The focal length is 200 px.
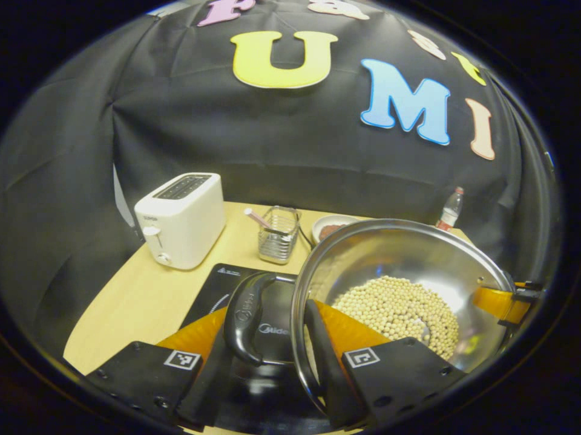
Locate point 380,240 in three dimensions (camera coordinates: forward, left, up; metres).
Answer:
(0.223, -0.114, -0.031)

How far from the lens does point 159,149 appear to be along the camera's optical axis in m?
0.554

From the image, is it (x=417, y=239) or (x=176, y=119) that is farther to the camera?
(x=176, y=119)

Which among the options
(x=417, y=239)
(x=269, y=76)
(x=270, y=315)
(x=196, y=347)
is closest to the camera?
(x=196, y=347)

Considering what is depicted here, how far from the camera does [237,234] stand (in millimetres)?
538

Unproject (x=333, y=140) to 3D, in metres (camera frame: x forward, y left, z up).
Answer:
(0.556, -0.141, 0.274)

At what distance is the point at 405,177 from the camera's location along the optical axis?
58.5cm

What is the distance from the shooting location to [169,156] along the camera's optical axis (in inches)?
22.73

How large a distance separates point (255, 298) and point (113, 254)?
0.858m

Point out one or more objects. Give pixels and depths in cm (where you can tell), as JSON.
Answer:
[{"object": "toaster", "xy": [181, 220], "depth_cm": 33.3}, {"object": "wire basket", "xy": [278, 235]}, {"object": "induction cooktop", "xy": [218, 287], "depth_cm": 31.4}]

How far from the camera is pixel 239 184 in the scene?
656mm

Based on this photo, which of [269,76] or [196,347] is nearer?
[196,347]

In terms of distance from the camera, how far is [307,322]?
0.377 ft

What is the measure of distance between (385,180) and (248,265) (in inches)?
21.22

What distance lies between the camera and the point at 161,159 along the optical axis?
1.902ft

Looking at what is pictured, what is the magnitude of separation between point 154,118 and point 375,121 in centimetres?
75.6

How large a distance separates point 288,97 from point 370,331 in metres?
0.628

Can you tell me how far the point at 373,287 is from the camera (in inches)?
8.54
